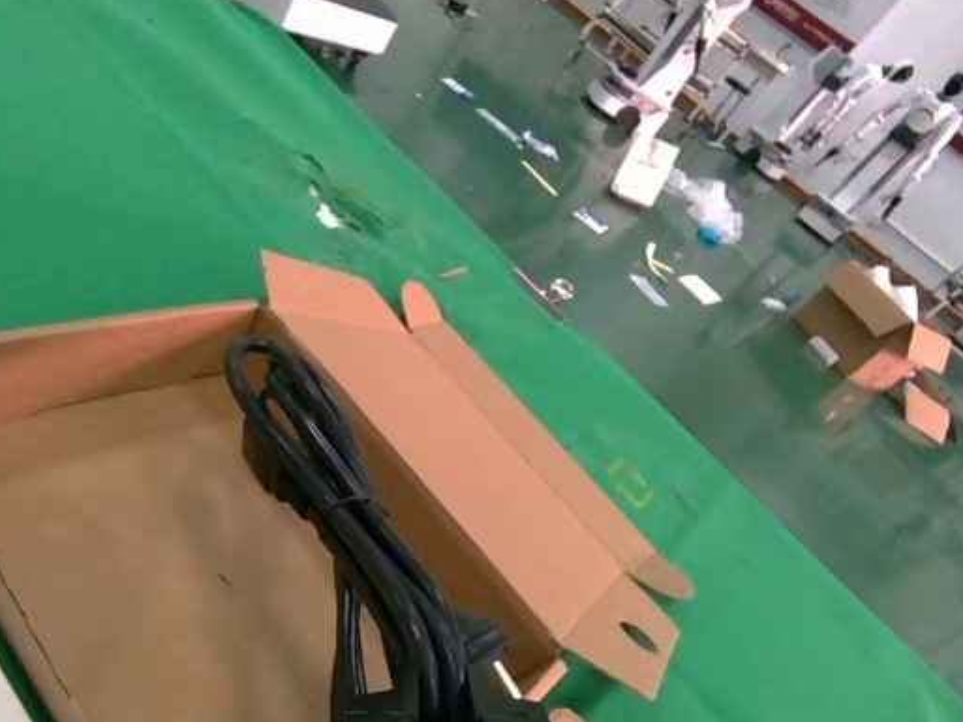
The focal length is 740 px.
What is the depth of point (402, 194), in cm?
72.1
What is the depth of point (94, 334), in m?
0.330
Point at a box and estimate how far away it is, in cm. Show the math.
Pixel: (855, 315)
Edges: (818, 293), (913, 372)
Size in the image = sqrt((913 - 818)^2 + (372 - 293)^2) = 124 px
Actual size ≈ 61.7 cm
Depth = focal length * actual size / size in the image = 740 * 61.7 / 124 = 368.2 cm
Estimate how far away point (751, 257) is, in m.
4.588
